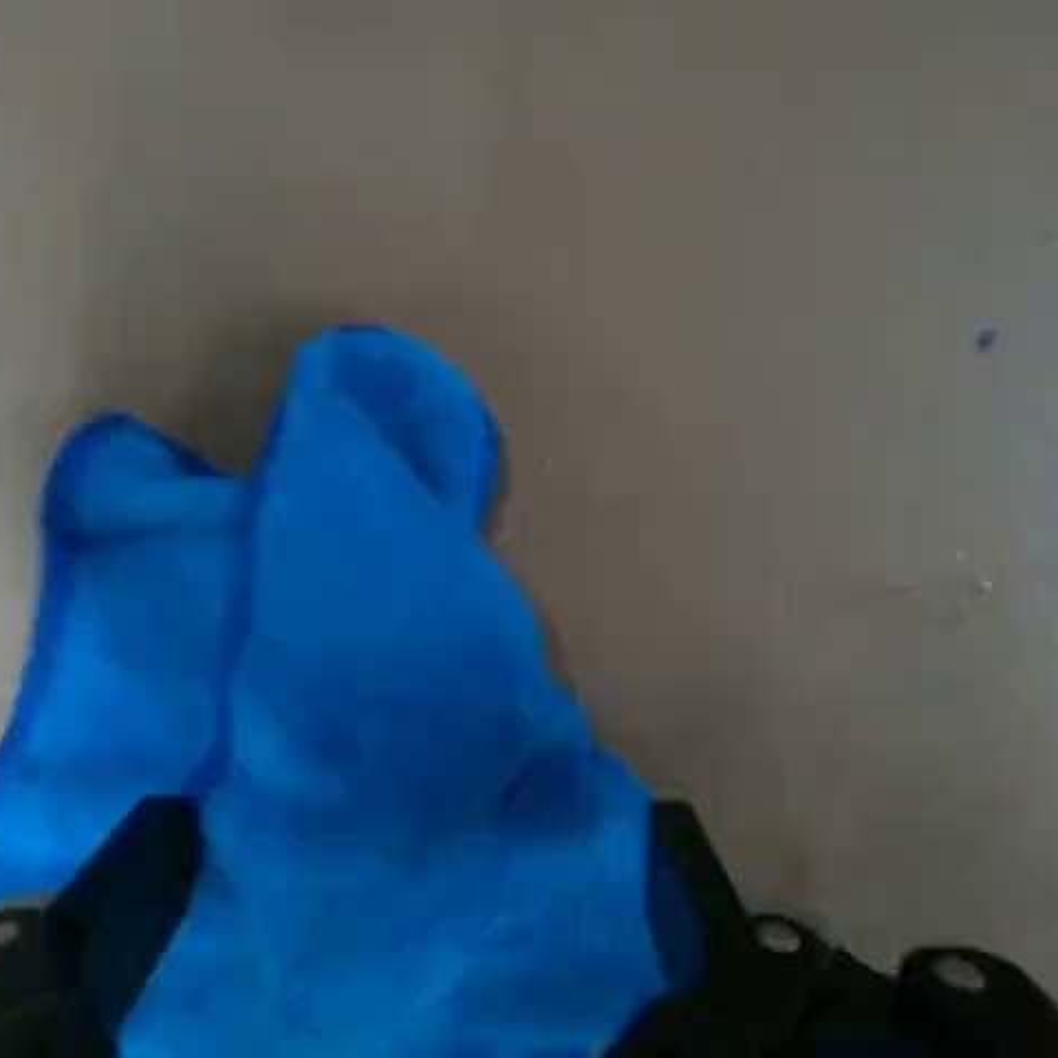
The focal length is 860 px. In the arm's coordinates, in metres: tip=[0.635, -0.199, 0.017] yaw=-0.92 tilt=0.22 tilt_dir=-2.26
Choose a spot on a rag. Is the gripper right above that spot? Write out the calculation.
Rag: pixel (355, 728)
Where the gripper would land: (421, 818)
Offset right in the picture ≈ -0.009 m
Offset up in the picture ≈ 0.022 m
Picture right, in the arm's axes = (cos(yaw), sin(yaw)) = (cos(-0.92), sin(-0.92)) = (0.606, -0.796)
Picture up, in the arm's axes = (-sin(yaw), cos(yaw)) = (0.796, 0.606)
Move = offset right · picture right + offset up · picture up = -0.009 · (0.606, -0.796) + 0.022 · (0.796, 0.606) = (0.012, 0.020) m
Goal = tip + move = (0.635, -0.199) + (0.012, 0.020) = (0.647, -0.179) m
Distance to move = √(0.012² + 0.020²) = 0.023 m
Lined up (within 0.02 m)? 0.023 ≥ 0.02, so no
